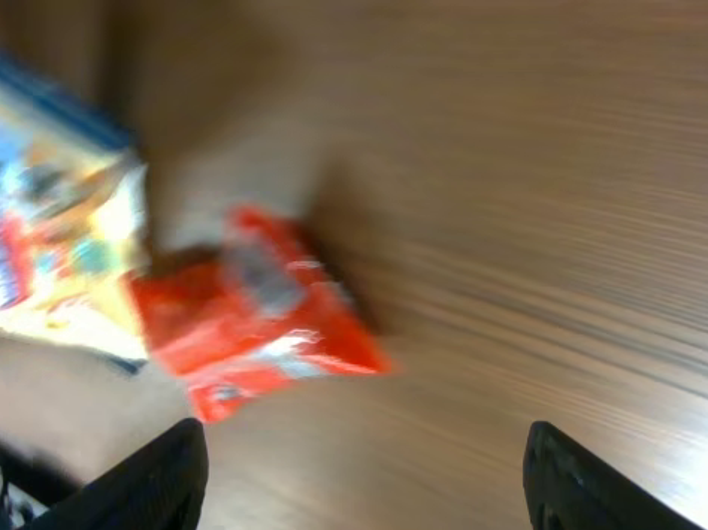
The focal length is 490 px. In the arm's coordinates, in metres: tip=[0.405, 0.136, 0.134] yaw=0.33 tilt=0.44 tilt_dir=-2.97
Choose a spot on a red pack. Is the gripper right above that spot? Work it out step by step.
Red pack: pixel (253, 323)
Spot straight below the gripper: (500, 243)
Offset right in the image ≈ -0.103 m
Offset up in the image ≈ -0.042 m
Image right, in the arm's axes = (cos(yaw), sin(yaw)) = (cos(0.33), sin(0.33)) = (0.946, 0.324)
Image up, in the arm's axes = (-sin(yaw), cos(yaw)) = (-0.324, 0.946)
Move = offset right × image right + offset up × image up = -0.103 × (0.946, 0.324) + (-0.042) × (-0.324, 0.946) = (-0.084, -0.073) m
New position = tip + move = (0.405, 0.136) + (-0.084, -0.073) = (0.321, 0.063) m
Length of the move = √((-0.084)² + (-0.073)²) = 0.111 m
Lined up (within 0.02 m)? 0.111 ≥ 0.02, so no
